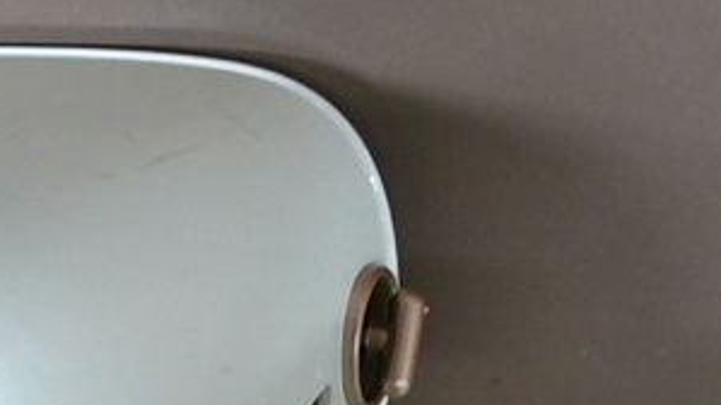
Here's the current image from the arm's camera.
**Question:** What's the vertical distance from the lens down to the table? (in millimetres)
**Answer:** 254 mm

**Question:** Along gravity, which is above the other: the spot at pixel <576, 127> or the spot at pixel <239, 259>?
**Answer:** The spot at pixel <239, 259>

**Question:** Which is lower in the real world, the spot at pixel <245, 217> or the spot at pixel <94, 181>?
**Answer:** The spot at pixel <245, 217>

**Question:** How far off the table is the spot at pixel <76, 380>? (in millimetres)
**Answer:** 145 mm

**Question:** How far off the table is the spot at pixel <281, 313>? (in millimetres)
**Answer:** 89 mm

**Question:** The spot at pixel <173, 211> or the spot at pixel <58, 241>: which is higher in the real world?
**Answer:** The spot at pixel <58, 241>

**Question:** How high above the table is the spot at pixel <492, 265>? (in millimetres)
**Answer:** 0 mm

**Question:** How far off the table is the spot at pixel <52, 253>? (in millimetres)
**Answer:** 128 mm

